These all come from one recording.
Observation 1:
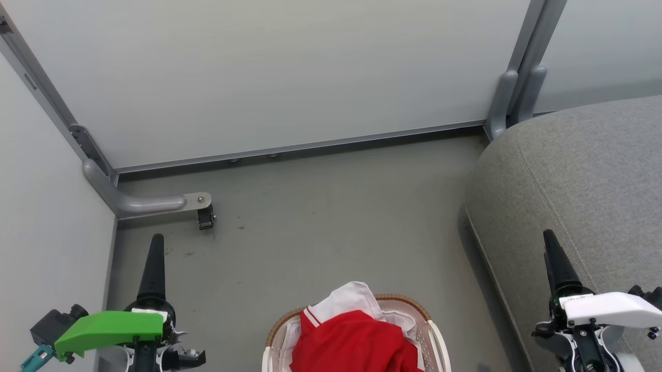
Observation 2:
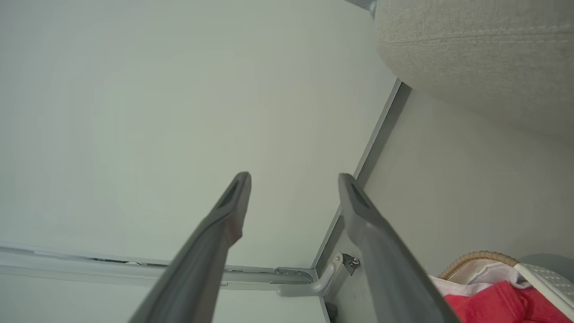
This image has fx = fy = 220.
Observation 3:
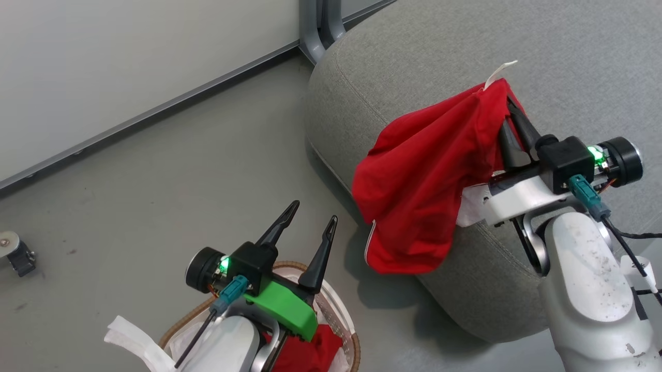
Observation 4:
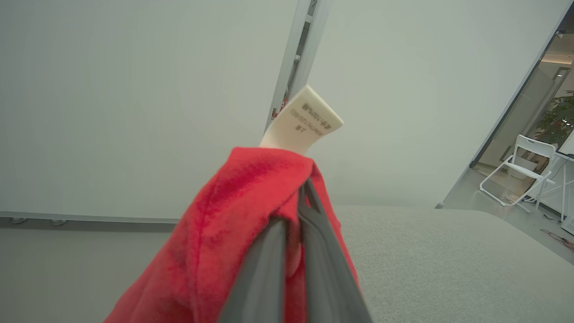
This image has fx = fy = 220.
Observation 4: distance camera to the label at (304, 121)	9.9 cm
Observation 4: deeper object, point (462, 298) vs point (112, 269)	point (112, 269)
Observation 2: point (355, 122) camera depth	69.2 cm
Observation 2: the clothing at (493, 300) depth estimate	28.1 cm
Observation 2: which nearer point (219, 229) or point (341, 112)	point (219, 229)
